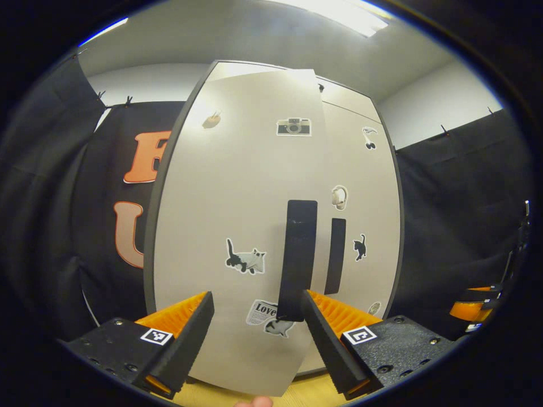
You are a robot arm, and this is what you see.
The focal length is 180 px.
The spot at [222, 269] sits 0.214 m from the camera.
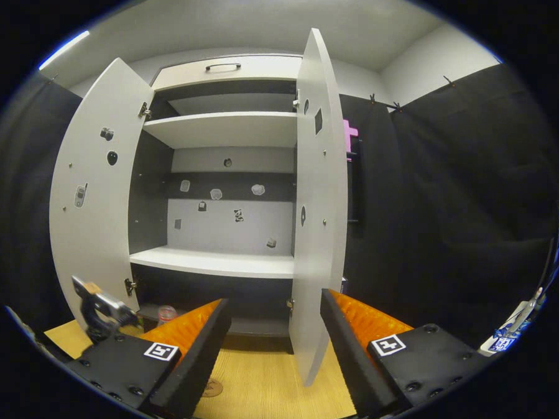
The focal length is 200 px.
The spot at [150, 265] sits 0.486 m from the camera.
